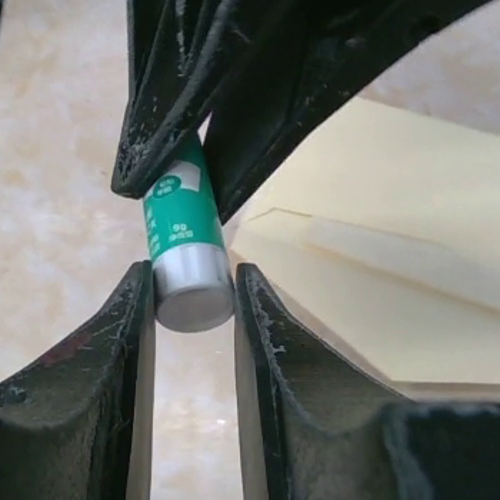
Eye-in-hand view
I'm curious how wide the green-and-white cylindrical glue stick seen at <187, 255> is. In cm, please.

1.8 centimetres

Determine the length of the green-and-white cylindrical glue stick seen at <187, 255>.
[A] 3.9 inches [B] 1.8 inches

[B]

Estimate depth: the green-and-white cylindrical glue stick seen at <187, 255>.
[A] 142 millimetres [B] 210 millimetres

[A]

